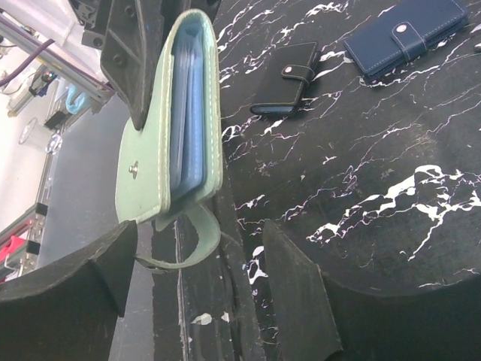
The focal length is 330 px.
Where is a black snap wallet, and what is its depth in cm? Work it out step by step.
Location: (291, 67)
Edges: (273, 115), (301, 43)
Apparent size = √((301 − 273)² + (115 − 43)²) = 77 px
True size ≈ 11.1 cm
Depth = focal length × true size / apparent size = 330 × 11.1 / 77 = 47.6 cm
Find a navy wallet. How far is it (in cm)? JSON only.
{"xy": [410, 28], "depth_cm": 34.6}
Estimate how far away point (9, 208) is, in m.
2.192
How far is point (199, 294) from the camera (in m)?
0.409
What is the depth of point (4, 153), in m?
2.350
